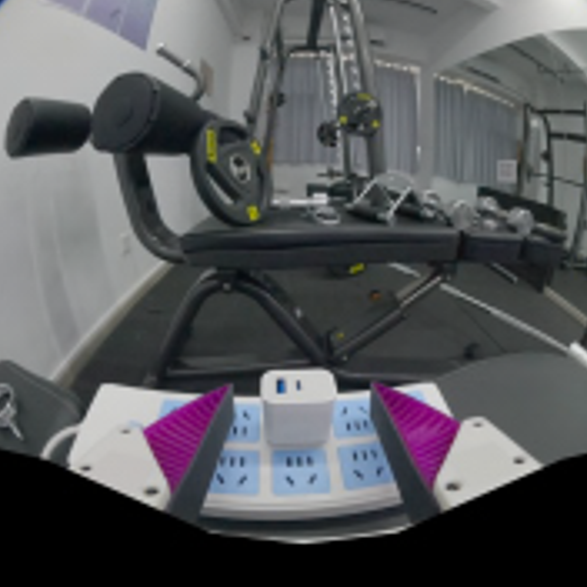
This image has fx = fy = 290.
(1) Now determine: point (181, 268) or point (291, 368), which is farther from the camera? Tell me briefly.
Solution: Point (181, 268) is more distant.
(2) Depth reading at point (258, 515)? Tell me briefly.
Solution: Point (258, 515) sits about 0.15 meters away.
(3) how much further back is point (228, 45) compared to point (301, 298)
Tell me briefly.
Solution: By about 0.80 meters.
